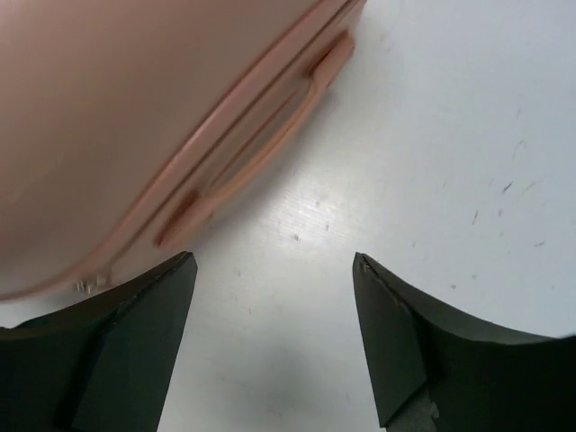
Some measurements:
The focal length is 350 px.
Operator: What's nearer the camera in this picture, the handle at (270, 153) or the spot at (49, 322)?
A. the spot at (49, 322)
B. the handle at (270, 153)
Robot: A. the spot at (49, 322)
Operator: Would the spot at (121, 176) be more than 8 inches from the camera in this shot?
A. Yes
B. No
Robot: B. No
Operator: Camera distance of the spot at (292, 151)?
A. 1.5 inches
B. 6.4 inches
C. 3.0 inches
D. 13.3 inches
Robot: D. 13.3 inches
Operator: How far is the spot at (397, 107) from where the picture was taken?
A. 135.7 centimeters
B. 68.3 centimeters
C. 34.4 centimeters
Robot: C. 34.4 centimeters
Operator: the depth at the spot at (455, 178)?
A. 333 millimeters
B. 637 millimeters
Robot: A. 333 millimeters
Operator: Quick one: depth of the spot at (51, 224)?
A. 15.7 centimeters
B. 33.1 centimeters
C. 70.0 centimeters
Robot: A. 15.7 centimeters
